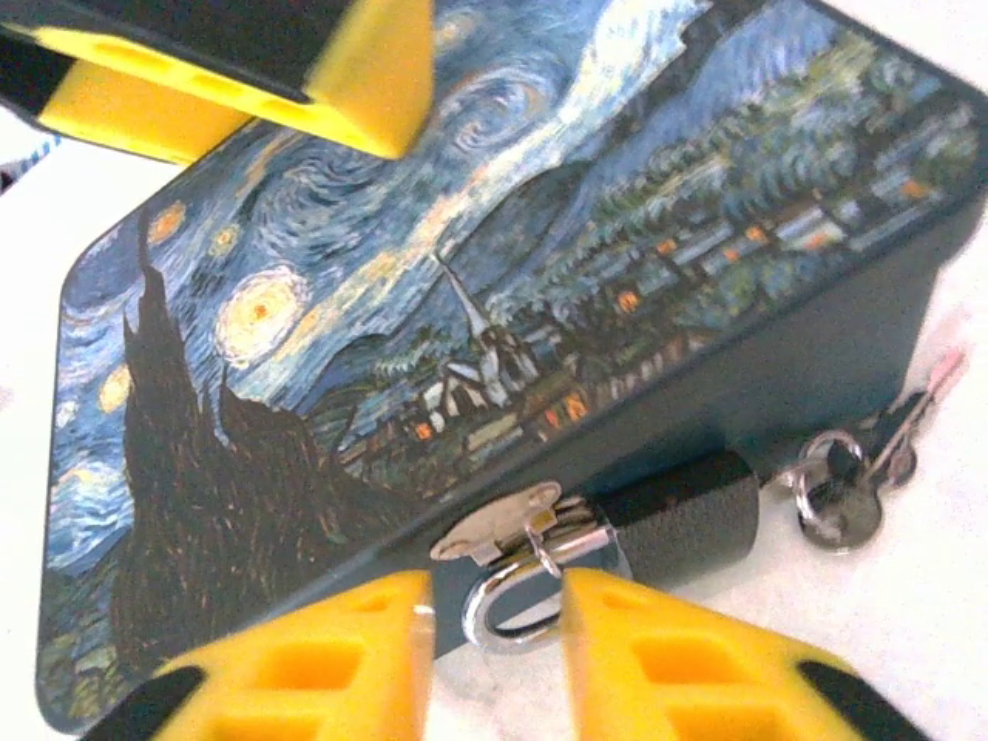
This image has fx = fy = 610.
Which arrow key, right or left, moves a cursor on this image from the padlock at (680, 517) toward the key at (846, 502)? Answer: right
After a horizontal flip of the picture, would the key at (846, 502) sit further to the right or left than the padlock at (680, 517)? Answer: left
